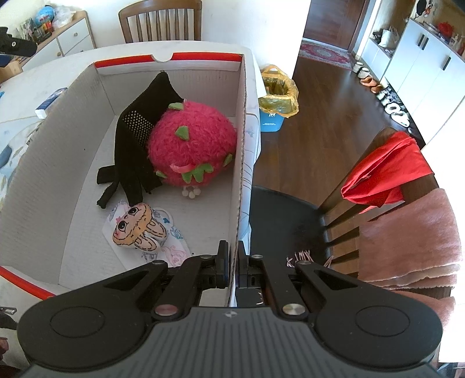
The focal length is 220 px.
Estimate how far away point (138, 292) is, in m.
0.06
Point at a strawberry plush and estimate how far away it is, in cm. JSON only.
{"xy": [192, 145], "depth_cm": 18.9}
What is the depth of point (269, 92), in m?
1.19
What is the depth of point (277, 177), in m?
1.11
